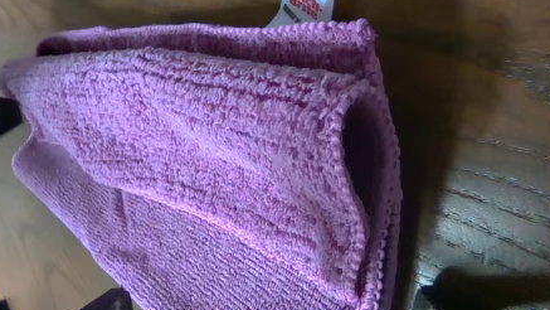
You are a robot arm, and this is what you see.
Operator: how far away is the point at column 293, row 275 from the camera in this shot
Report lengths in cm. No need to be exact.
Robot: ~12 centimeters
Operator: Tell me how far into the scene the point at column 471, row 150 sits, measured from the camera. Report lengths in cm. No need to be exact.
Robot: ~8 centimeters
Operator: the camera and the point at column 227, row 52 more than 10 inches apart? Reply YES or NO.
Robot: NO
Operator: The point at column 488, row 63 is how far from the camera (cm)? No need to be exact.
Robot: ~8 centimeters
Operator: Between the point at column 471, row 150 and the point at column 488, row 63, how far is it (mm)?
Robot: ~17 millimeters
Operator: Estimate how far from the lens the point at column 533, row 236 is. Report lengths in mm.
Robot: ~77 millimeters
